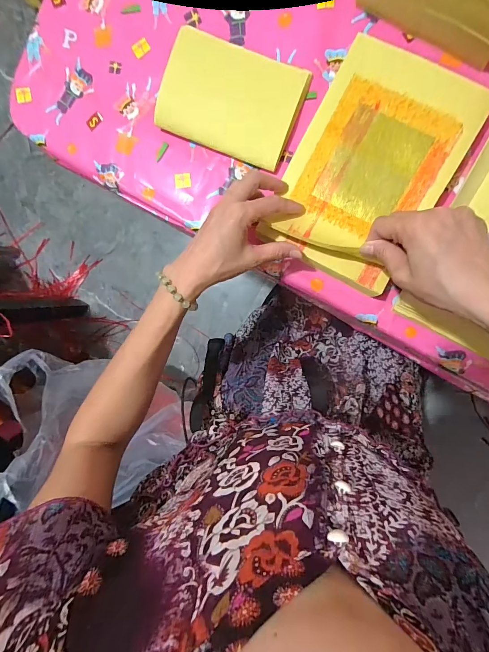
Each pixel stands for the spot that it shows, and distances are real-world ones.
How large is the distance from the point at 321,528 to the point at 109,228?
4.147 ft

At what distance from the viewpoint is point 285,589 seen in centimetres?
16.4

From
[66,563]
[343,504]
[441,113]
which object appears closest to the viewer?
[66,563]

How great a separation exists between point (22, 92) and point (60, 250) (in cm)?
93.7

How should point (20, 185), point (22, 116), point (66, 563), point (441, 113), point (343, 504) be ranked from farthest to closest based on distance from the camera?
1. point (20, 185)
2. point (22, 116)
3. point (441, 113)
4. point (343, 504)
5. point (66, 563)

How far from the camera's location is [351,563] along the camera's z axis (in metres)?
0.187

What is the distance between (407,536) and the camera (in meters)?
0.211

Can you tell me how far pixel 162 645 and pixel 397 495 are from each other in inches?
7.49

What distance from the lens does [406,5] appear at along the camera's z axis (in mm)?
353

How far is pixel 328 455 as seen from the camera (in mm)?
279

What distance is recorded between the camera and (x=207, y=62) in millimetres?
374

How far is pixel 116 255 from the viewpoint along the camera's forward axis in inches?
48.45

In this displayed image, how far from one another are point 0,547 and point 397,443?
1.431 ft

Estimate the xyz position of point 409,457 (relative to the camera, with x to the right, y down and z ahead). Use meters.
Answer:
(0.224, 0.179, 0.429)

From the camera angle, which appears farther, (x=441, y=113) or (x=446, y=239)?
(x=441, y=113)

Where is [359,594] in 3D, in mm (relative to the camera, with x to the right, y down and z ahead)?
(61, 143, 168)

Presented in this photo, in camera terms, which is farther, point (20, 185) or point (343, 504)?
point (20, 185)

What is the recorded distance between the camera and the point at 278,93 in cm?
36.8

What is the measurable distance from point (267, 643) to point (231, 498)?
0.082 m

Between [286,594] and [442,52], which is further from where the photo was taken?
[442,52]

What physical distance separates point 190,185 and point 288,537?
392 millimetres

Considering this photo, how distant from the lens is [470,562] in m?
0.203

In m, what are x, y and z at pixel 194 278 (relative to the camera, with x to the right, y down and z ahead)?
(-0.051, -0.048, 0.321)
